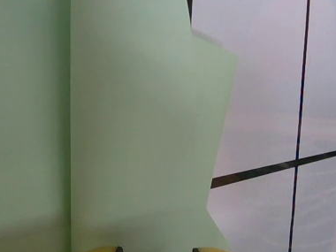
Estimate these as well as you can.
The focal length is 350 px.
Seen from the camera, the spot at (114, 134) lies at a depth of 9.2 cm.
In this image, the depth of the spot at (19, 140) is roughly 7.5 cm.
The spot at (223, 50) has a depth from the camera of 13.1 cm.
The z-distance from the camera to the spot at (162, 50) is 10.4 cm.
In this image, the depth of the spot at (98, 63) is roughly 8.6 cm.
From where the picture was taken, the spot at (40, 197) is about 8.0 cm away.
